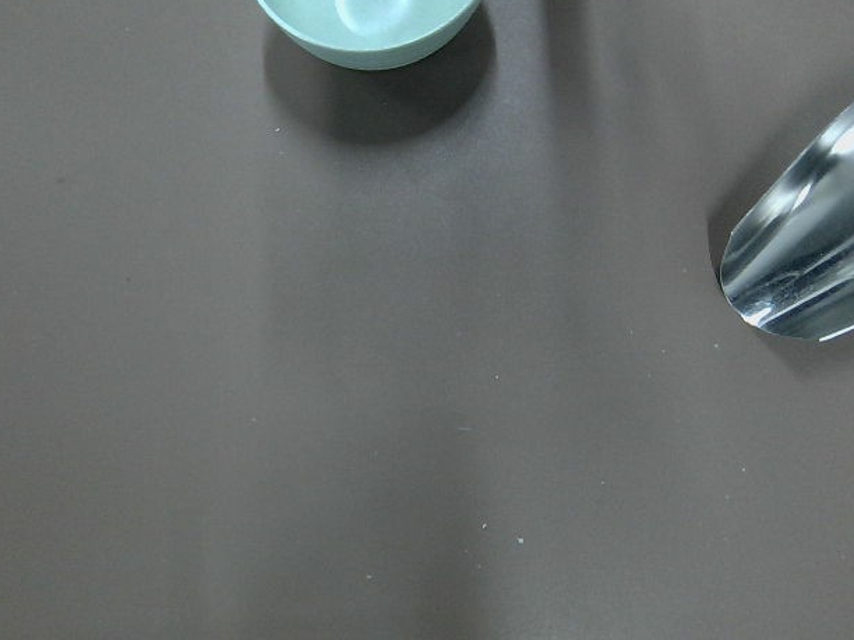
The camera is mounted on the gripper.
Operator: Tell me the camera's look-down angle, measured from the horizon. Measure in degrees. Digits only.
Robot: 82
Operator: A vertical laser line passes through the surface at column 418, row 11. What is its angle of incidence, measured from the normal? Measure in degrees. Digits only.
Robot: 8
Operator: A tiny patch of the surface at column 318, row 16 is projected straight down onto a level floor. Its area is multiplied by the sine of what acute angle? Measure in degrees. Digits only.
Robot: 54
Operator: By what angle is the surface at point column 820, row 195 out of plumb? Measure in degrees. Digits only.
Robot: 71
